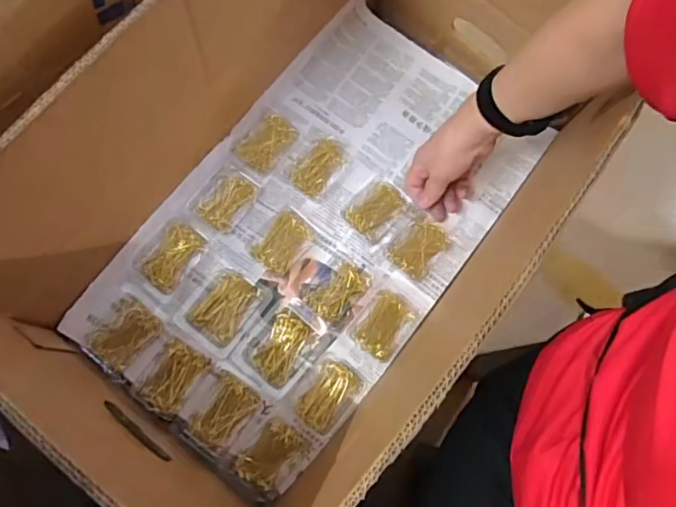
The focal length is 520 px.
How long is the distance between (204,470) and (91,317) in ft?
0.68

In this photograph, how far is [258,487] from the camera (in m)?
0.57

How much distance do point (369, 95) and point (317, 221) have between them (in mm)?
187

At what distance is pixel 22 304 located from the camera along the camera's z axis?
47.2 cm

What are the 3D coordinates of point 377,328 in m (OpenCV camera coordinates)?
(0.045, 0.085, 0.589)

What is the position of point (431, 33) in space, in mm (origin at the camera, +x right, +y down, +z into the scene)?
(126, -296, 698)

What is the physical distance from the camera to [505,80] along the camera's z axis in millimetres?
442

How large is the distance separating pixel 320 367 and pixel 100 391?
227 mm

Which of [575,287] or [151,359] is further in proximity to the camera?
[575,287]

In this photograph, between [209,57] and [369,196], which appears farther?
[369,196]

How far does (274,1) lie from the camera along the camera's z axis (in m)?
0.53

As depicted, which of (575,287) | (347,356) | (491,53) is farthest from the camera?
(575,287)

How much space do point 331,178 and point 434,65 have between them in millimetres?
218

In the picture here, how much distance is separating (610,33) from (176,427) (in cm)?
54.0

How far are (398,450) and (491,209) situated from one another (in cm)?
40.1

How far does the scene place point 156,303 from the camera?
57.8cm

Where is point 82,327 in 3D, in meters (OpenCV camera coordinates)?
(-0.280, 0.081, 0.568)

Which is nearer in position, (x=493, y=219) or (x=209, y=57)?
(x=209, y=57)

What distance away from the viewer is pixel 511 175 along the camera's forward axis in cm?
65.6

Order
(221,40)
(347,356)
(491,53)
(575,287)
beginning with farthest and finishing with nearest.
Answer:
(575,287), (491,53), (347,356), (221,40)

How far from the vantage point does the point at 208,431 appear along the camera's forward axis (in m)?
0.55

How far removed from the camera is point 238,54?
55.3 centimetres

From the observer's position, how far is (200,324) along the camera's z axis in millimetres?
571
